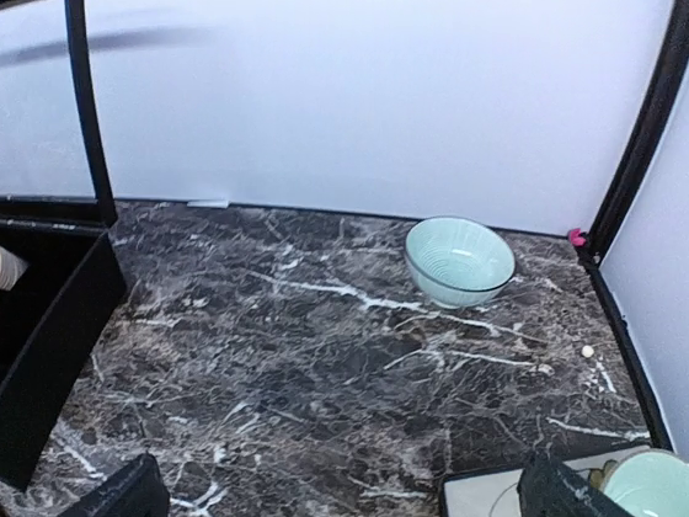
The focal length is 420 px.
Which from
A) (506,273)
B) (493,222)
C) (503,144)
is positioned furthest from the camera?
(493,222)

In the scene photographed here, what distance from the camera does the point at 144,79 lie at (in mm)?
454

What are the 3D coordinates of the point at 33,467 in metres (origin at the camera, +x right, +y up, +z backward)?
(-0.256, -0.169, -0.251)

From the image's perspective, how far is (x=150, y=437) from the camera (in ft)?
0.963

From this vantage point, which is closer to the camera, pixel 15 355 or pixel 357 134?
pixel 15 355

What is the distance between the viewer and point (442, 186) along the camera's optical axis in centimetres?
54.0

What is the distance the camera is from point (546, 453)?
0.303 metres

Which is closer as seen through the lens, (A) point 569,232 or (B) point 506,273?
(B) point 506,273

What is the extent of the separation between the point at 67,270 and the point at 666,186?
0.713 m

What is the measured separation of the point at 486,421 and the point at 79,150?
448mm

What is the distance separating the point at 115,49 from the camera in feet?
1.399

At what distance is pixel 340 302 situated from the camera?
1.391 ft

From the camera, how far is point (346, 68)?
447 millimetres

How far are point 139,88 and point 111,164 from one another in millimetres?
132

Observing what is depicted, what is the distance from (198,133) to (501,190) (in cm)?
40.5

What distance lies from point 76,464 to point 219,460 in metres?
0.123

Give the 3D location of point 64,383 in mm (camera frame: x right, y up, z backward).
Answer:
(-247, -108, -304)

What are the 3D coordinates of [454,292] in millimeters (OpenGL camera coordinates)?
(98, -30, -367)

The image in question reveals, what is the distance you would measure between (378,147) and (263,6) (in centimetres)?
21.8

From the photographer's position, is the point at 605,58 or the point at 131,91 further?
the point at 131,91

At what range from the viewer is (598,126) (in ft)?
1.518

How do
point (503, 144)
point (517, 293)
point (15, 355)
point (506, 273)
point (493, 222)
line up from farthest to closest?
point (493, 222) → point (503, 144) → point (517, 293) → point (506, 273) → point (15, 355)

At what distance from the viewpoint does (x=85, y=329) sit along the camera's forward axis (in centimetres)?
33.7
